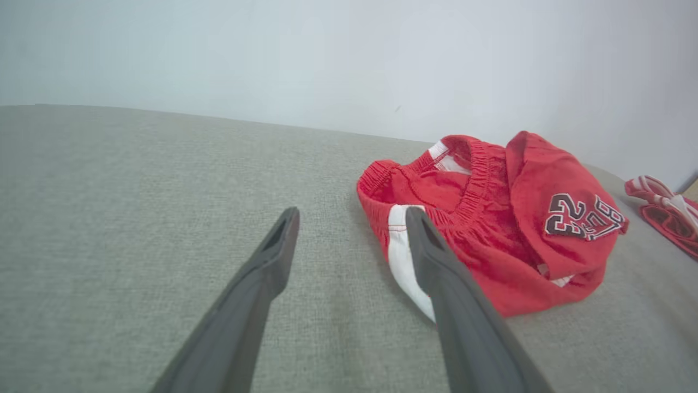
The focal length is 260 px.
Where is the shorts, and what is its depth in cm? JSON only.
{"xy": [491, 228], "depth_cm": 20.5}
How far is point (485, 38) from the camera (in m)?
0.48
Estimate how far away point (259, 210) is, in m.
0.20
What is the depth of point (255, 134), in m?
0.31
